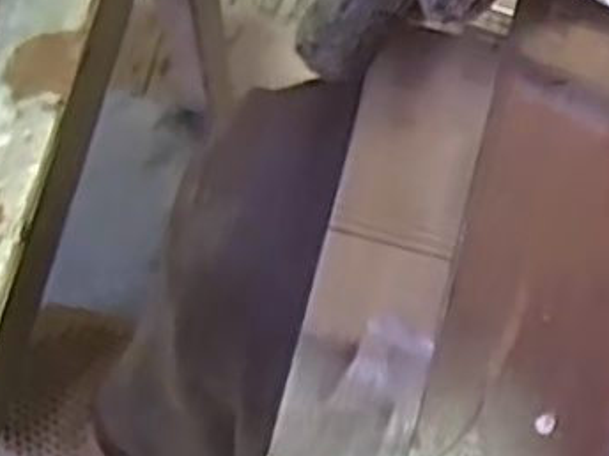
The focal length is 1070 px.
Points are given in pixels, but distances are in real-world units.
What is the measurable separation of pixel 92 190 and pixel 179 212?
17.94 inches

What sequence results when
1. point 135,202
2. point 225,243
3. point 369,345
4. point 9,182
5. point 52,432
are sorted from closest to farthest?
point 369,345
point 225,243
point 9,182
point 52,432
point 135,202

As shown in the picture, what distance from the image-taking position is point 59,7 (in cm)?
35.9

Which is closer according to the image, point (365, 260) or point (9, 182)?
point (365, 260)

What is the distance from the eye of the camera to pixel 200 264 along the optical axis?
0.940ft

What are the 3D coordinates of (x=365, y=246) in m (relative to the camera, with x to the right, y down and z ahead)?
(0.014, 0.004, 0.254)

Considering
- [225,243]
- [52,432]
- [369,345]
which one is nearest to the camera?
[369,345]

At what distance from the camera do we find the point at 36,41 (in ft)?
1.160

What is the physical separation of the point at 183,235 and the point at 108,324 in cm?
42.3

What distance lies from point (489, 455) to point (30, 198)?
172 mm

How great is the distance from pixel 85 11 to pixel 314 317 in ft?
0.537

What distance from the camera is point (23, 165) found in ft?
1.127

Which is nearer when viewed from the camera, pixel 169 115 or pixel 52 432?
pixel 52 432

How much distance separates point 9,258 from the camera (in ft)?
1.102

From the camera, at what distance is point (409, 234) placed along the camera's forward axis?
0.841ft

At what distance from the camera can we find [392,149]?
0.259 metres

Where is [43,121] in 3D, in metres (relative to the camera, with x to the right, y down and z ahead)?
(-0.086, -0.035, 0.347)

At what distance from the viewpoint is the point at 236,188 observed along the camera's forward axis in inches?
10.98

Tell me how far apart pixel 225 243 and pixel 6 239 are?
0.306 ft

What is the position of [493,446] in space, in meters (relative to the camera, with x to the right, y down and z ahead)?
(0.043, 0.049, 0.248)

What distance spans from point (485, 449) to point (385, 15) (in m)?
0.102

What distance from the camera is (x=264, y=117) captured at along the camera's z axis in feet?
0.950

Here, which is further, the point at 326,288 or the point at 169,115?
the point at 169,115
